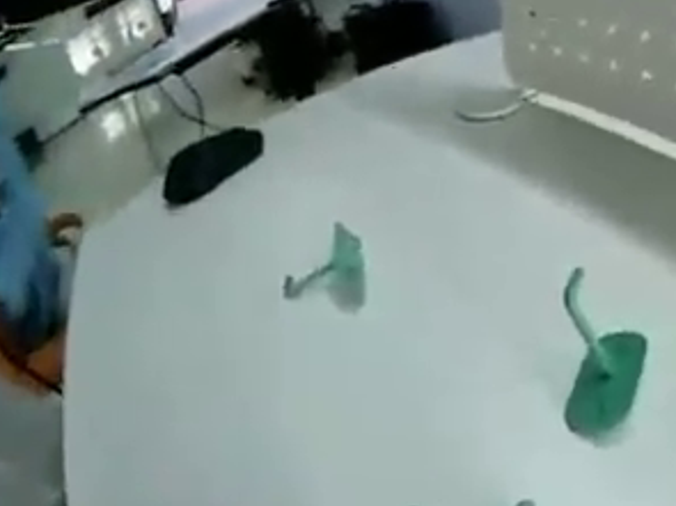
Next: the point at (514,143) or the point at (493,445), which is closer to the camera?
the point at (493,445)
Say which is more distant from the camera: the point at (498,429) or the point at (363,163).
the point at (363,163)
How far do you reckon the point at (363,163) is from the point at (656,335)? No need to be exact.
~0.24 metres
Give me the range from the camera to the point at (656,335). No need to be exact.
~0.15 metres
